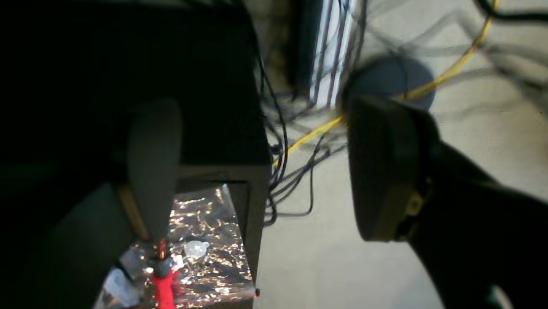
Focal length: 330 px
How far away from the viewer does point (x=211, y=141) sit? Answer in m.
0.262
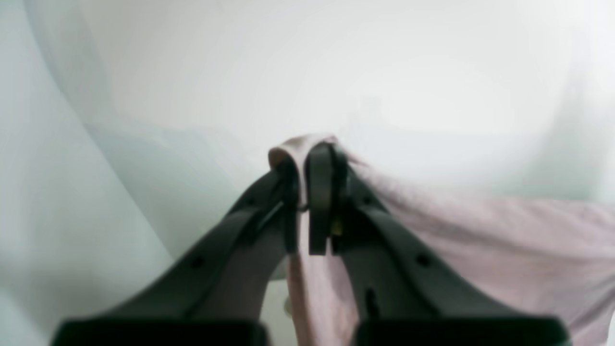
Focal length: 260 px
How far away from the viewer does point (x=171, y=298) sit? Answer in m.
0.053
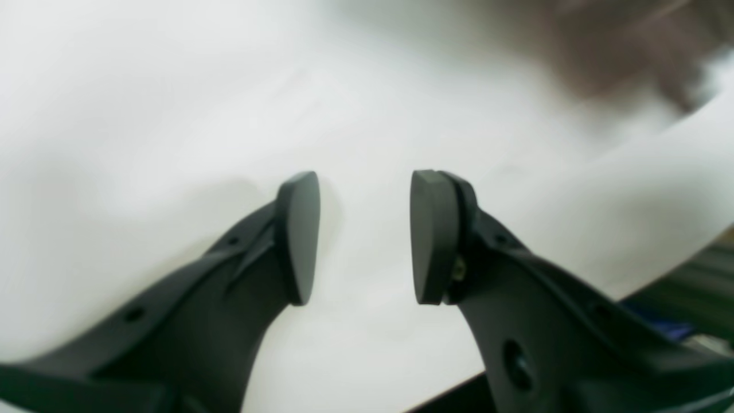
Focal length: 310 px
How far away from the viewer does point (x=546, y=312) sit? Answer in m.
0.062
